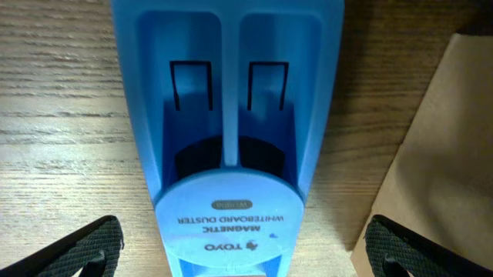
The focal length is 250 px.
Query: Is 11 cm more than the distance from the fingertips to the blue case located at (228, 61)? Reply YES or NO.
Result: YES.
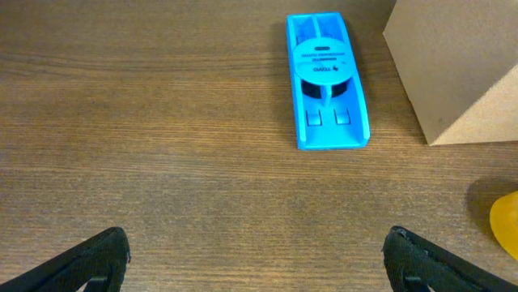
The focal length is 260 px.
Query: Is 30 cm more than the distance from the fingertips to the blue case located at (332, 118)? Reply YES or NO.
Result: YES.
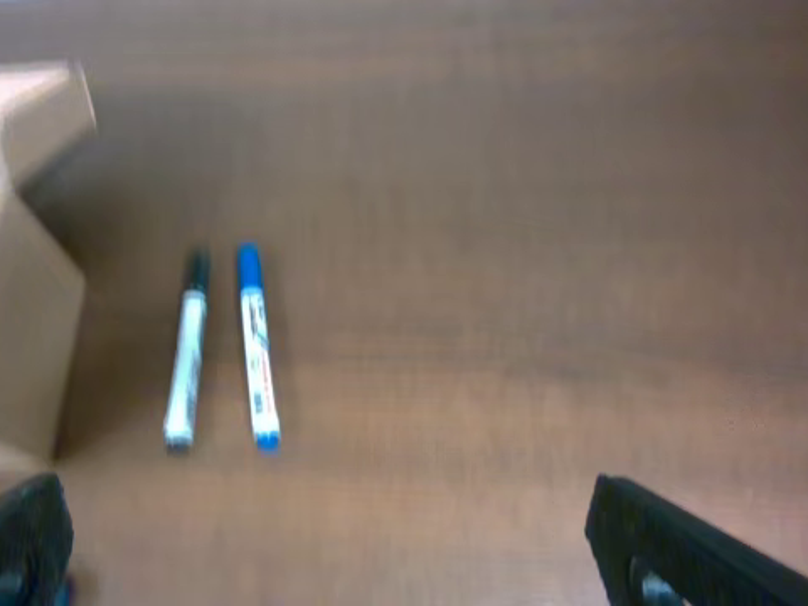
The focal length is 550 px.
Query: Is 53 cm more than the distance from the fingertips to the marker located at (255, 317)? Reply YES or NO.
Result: YES.
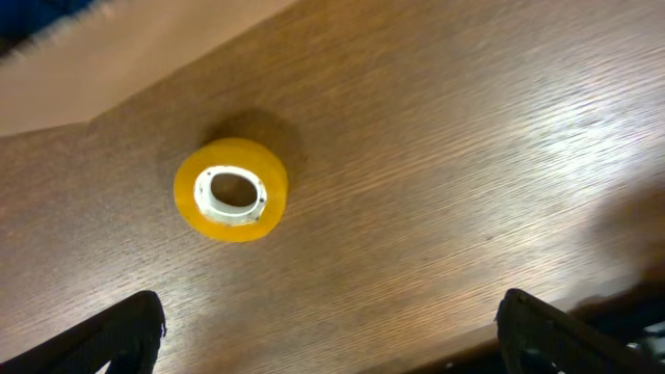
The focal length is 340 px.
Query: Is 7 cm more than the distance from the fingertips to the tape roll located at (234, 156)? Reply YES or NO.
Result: NO.
